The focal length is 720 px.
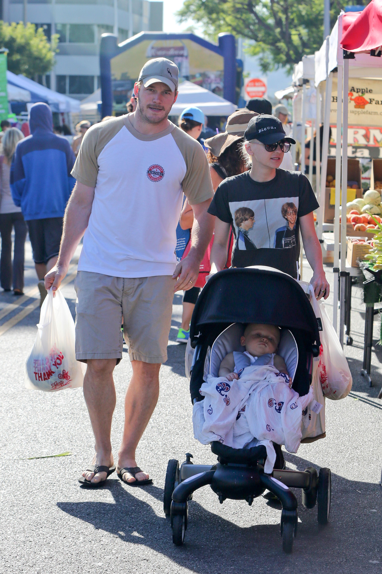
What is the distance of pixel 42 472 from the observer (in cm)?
423

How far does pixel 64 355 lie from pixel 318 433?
5.02ft

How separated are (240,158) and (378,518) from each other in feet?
8.60

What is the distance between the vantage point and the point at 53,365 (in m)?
4.19

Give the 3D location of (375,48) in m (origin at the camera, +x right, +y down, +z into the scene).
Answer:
(1.29, -1.67, 5.05)

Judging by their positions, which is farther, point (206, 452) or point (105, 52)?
point (105, 52)

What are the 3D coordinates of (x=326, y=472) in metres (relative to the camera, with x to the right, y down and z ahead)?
(0.66, 0.89, 3.48)

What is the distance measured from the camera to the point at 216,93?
82.9ft

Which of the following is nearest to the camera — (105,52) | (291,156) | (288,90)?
(291,156)

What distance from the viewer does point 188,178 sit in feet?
13.4

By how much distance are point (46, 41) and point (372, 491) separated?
57.5 metres

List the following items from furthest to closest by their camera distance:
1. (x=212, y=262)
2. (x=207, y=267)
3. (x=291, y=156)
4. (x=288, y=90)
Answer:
(x=288, y=90), (x=291, y=156), (x=207, y=267), (x=212, y=262)

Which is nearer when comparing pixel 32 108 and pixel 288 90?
pixel 32 108

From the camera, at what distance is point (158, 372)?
14.4 ft

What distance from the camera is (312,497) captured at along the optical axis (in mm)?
3576

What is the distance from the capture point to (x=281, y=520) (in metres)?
3.28

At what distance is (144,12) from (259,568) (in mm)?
78777

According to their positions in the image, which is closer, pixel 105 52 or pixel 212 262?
pixel 212 262

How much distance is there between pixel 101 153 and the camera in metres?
3.96

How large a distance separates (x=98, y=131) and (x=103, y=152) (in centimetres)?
13

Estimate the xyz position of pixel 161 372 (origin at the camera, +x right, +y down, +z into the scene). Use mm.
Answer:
(-263, 760, 6414)

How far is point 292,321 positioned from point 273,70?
31994 mm

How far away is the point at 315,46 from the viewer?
98.1 ft
